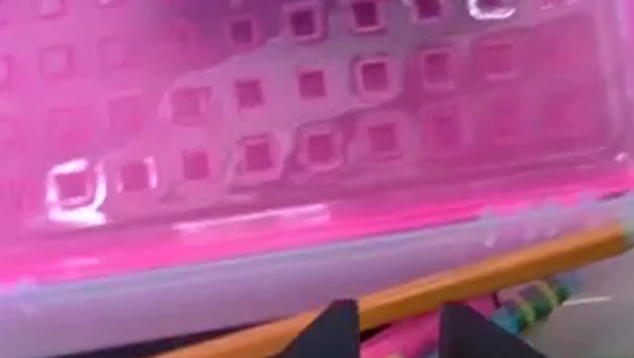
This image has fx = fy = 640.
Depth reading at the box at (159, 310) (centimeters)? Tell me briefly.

Somewhere near 15.0cm.

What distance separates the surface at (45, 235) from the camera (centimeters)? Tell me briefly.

Depth: 16.1cm.

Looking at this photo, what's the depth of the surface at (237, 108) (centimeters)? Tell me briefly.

16.9cm.

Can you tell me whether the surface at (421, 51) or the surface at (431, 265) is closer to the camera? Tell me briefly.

The surface at (431, 265), by the look of it.

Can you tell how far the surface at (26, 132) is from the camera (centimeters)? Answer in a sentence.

It's about 16.4cm away.

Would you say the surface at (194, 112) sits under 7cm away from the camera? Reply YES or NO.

NO

